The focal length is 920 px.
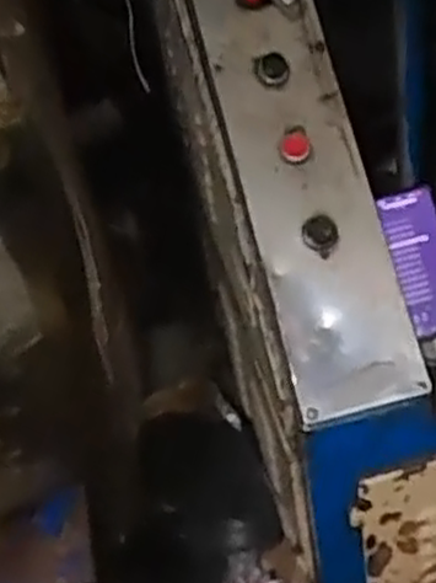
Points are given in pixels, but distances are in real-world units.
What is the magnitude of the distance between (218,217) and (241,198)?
0.547 ft

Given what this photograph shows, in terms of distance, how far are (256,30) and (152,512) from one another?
0.548 metres

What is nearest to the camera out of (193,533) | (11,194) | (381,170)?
(11,194)

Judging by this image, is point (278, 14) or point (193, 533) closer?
point (278, 14)

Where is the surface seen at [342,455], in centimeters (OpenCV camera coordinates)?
(11.9, 15.5, 89.1)

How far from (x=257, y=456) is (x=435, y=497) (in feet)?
0.925

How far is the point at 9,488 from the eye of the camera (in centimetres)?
73.0

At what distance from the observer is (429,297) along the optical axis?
95.2cm

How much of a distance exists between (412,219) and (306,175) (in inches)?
5.35

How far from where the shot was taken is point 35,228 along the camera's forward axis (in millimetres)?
606

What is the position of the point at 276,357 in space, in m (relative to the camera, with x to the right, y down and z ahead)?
(0.057, 0.063, 0.897)

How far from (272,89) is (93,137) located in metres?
0.846

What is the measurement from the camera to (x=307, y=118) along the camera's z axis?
908 mm

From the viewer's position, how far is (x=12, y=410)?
2.946 feet

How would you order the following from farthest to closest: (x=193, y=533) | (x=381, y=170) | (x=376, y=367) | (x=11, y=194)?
(x=381, y=170) → (x=193, y=533) → (x=376, y=367) → (x=11, y=194)

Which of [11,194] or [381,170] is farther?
[381,170]

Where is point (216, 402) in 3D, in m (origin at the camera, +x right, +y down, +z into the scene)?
(0.000, 0.140, 1.195)

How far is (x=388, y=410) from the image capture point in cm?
86.7

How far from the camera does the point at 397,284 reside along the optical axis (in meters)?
0.910

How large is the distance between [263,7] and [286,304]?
0.297 metres

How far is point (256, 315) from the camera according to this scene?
94.0cm

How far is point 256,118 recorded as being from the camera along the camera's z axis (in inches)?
35.73

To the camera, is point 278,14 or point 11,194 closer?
point 11,194
